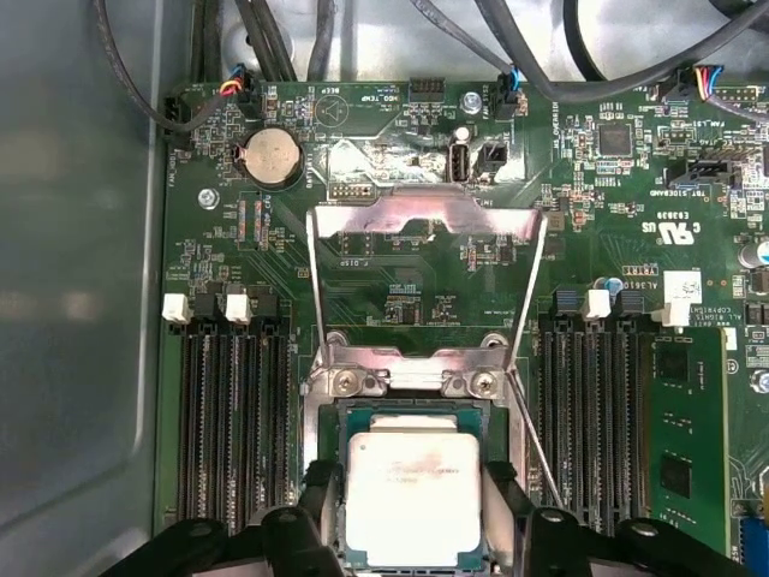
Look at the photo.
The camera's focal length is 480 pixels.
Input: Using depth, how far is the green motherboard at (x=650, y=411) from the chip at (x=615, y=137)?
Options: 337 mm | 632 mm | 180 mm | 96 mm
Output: 96 mm
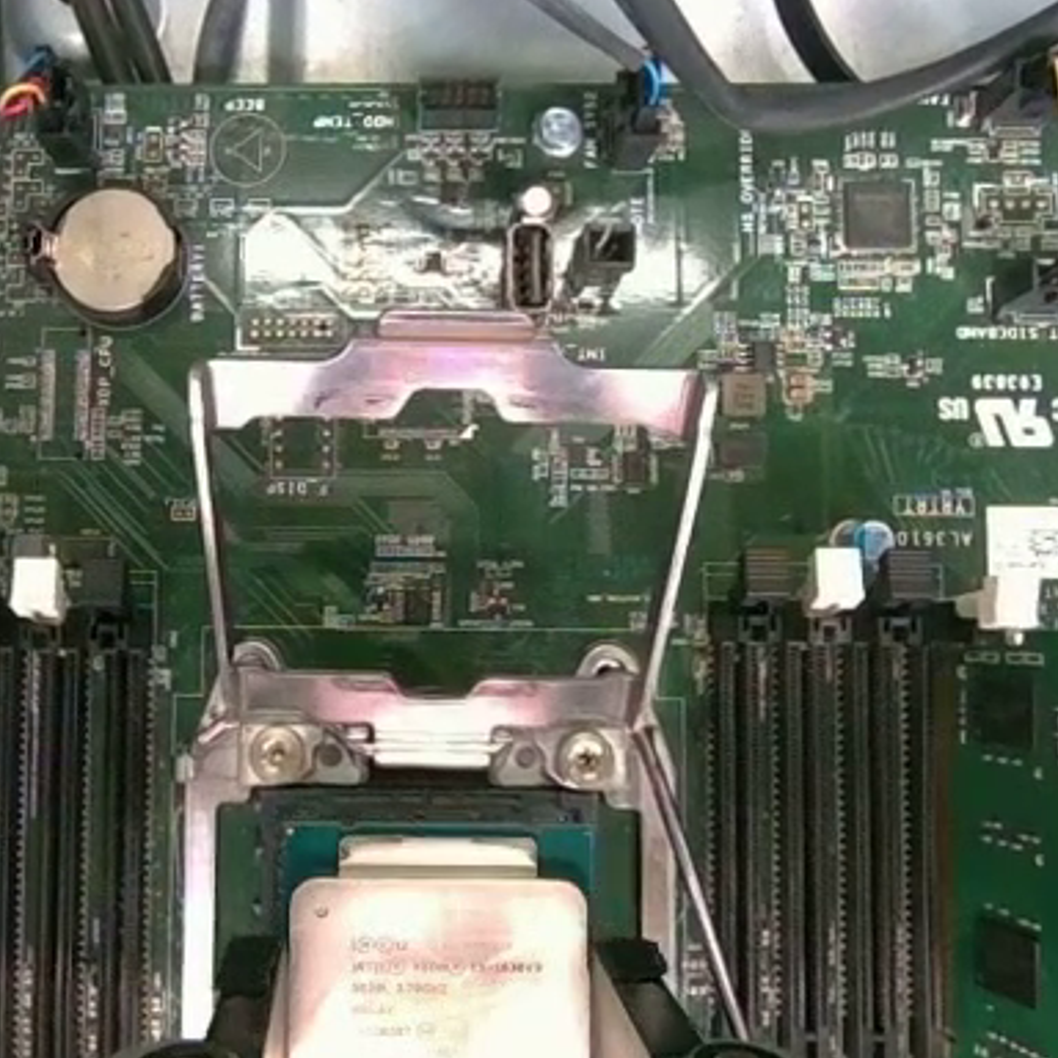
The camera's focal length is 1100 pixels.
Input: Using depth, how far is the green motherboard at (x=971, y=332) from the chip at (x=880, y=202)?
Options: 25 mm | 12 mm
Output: 25 mm
